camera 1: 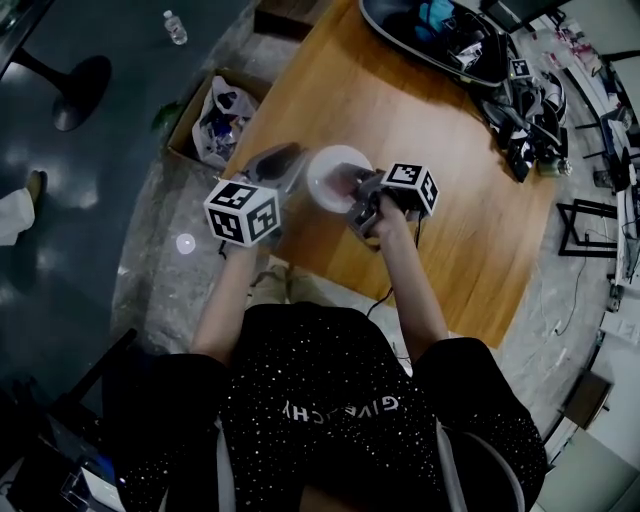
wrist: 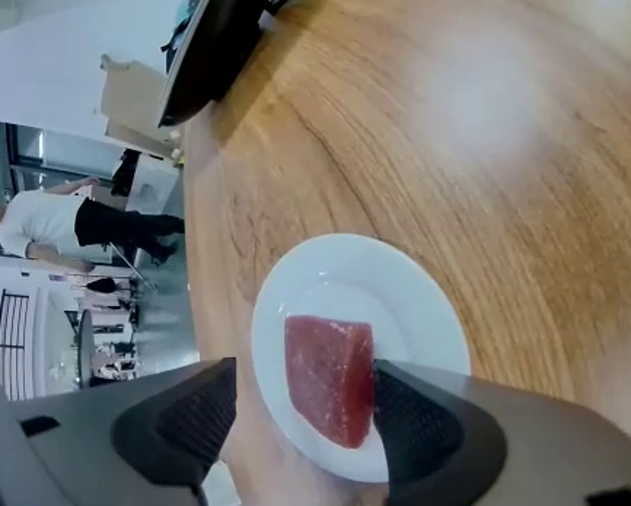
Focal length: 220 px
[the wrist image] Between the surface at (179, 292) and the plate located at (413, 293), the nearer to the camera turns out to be the plate located at (413, 293).
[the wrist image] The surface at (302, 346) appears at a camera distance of 4 in.
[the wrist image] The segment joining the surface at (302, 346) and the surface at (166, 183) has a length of 124 in.
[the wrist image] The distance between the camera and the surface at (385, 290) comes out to 4 in.
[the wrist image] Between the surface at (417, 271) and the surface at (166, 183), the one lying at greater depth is the surface at (166, 183).
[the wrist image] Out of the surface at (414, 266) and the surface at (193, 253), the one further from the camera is the surface at (193, 253).
